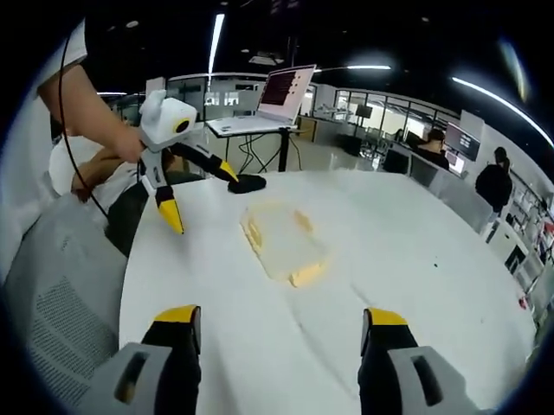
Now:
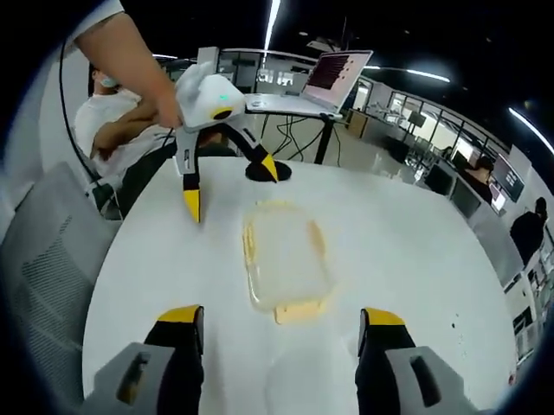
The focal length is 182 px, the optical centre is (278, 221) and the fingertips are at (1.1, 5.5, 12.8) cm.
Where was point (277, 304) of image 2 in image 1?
[290, 273]
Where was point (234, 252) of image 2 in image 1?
[243, 247]
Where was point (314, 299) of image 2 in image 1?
[315, 263]
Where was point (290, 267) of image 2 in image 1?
[289, 246]
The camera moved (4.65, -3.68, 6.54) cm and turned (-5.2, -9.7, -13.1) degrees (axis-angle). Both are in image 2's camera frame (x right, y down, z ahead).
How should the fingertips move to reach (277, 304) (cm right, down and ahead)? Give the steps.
Match in image 1: (290, 273)
Lens distortion: too large to triangulate
Estimated depth: about 19.9 cm
Right of the camera: about -0.1 cm
Down from the camera: about 9.9 cm
From the fingertips = (right, down, depth) - fingertips = (-0.1, 9.9, 19.9) - (1.1, 5.5, 12.8) = (-1.2, 4.4, 7.1) cm
Between the fingers? no
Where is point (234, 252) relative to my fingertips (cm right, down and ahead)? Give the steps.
Match in image 1: (243, 247)
Lens distortion: small
Corrected for the turn = (243, 247) rotated by (5.2, 9.7, 13.1) degrees = (271, 225)
Parallax in x = 271 - 234 = 37 px
Pixels from centre = 271 - 278 = -7 px
Depth = (focal length * move right - pixels from centre * move ahead) / parallax = (182 * 4.65 - (-7) * 6.54) / 37 = (846.3 - (-45.78)) / 37 = 892.08 / 37 = 24.1 cm
Right of the camera: about -6.0 cm
Down from the camera: about 4.4 cm
From the fingertips = (right, down, depth) - fingertips = (-6.0, 4.4, 24.1) - (1.1, 5.5, 12.8) = (-7.1, -1.1, 11.3) cm
Between the fingers? no
